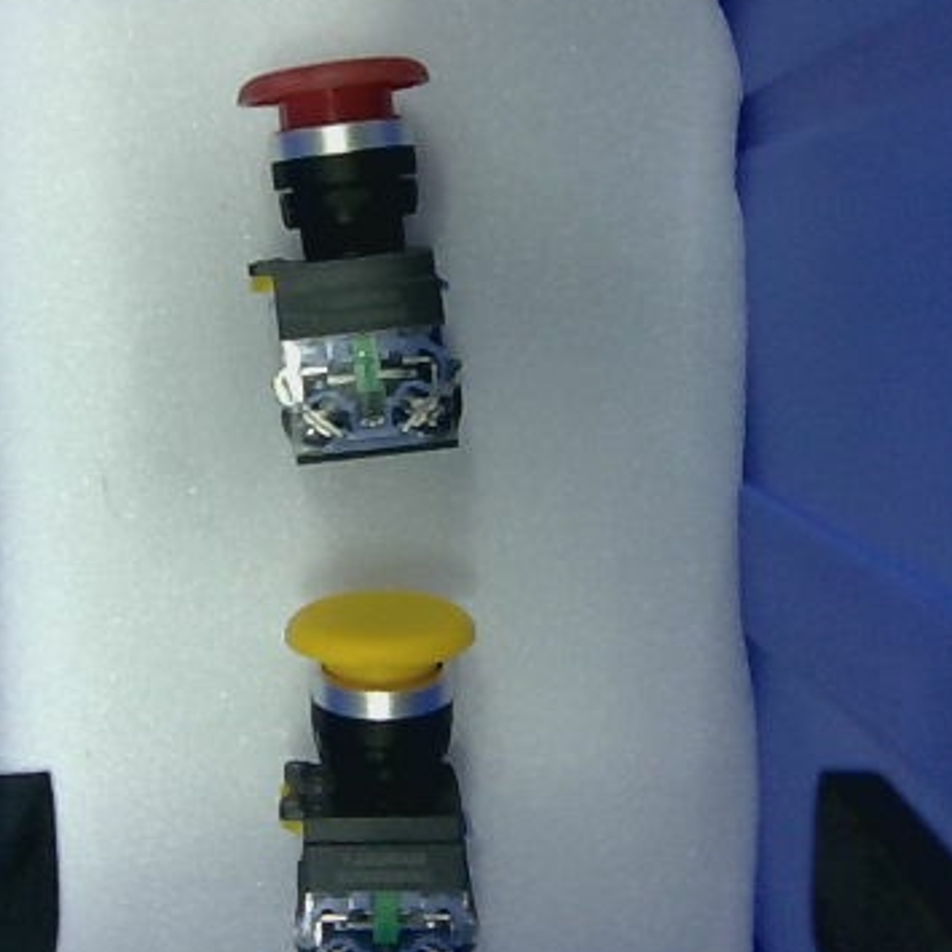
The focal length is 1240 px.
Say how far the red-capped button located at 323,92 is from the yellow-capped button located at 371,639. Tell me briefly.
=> Straight-line distance, the red-capped button located at 323,92 to the yellow-capped button located at 371,639: 10.8 centimetres.
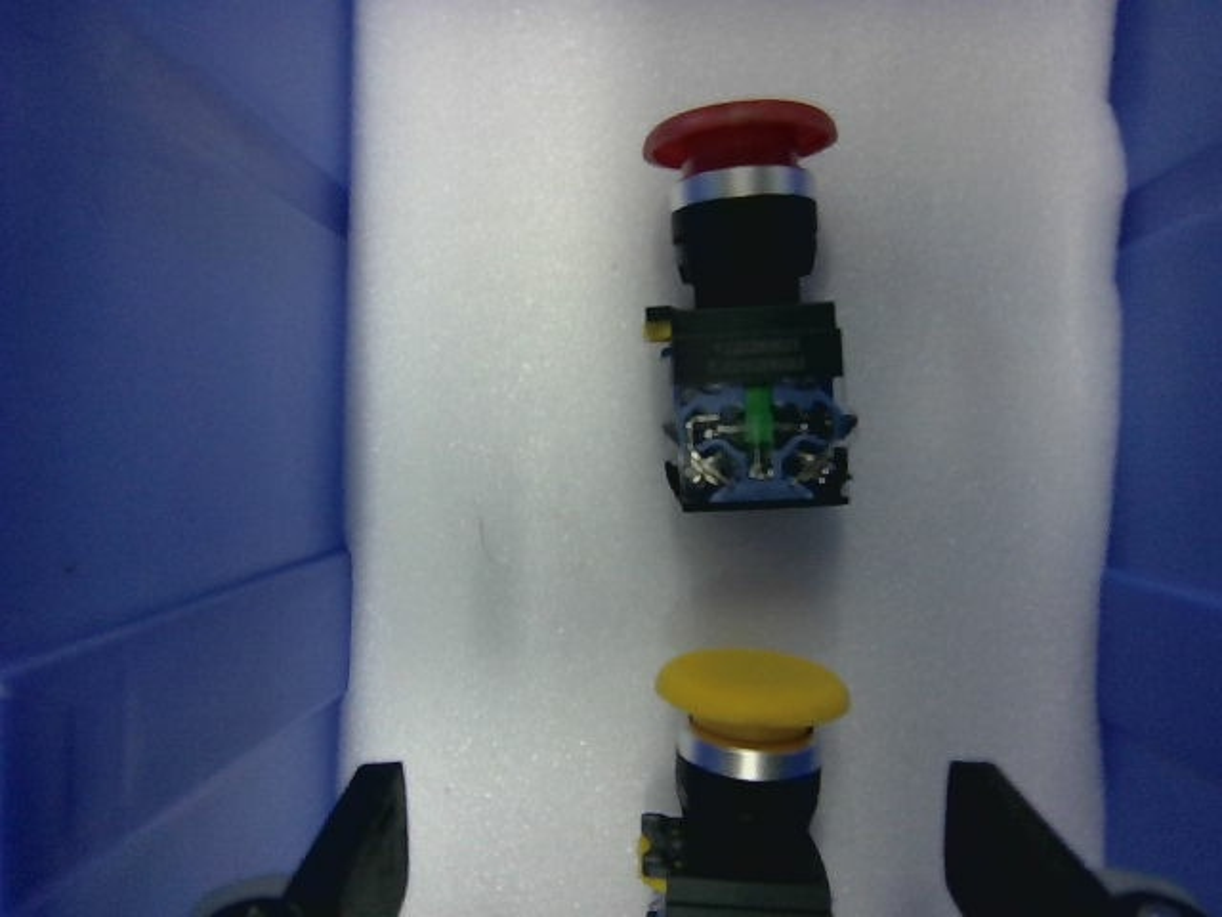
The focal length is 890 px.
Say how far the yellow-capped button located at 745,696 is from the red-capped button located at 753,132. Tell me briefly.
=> Straight-line distance, the yellow-capped button located at 745,696 to the red-capped button located at 753,132: 10.9 centimetres.
